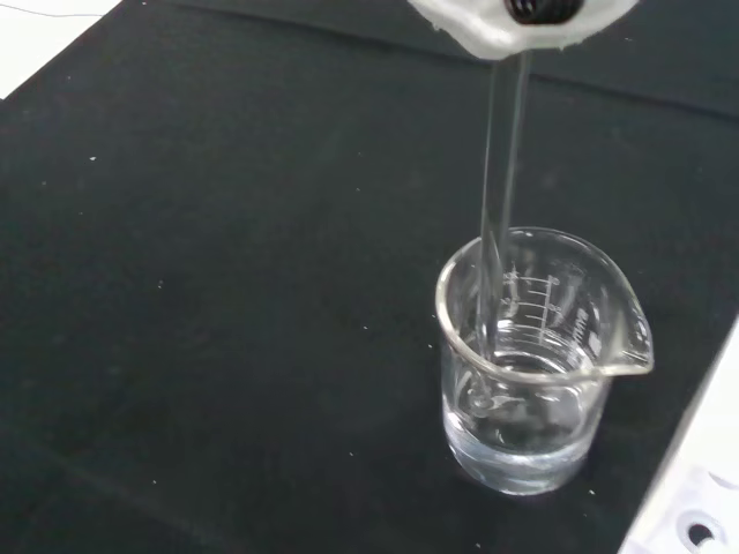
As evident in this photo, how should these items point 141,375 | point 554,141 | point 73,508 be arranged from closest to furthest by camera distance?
point 73,508, point 141,375, point 554,141

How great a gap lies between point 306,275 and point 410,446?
4.58 inches

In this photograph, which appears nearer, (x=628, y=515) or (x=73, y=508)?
(x=628, y=515)

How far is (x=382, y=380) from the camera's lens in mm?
342

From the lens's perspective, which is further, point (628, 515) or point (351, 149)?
point (351, 149)

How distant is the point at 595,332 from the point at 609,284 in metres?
0.027

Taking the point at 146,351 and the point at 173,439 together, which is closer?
the point at 173,439

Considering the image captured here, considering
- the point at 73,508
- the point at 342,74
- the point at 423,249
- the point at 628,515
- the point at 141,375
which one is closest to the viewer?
the point at 628,515

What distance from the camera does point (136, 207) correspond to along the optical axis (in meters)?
0.432

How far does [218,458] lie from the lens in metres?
0.324

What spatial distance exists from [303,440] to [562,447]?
0.388 ft

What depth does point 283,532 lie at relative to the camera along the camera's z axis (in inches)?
11.84

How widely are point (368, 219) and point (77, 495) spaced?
0.206 m

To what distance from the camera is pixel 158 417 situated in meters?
0.340

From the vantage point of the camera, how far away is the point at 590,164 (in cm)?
42.4

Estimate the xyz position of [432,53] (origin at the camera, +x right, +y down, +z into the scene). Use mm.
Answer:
(42, -161, 506)

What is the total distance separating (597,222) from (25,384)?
12.34 inches

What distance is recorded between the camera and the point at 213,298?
383 mm

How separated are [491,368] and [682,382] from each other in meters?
0.144

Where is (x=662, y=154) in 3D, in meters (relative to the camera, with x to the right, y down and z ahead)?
(0.172, -0.074, 0.424)

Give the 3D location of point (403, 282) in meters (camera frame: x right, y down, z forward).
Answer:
(0.017, 0.002, 0.379)

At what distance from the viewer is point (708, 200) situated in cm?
39.8

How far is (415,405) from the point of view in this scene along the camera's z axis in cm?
33.3
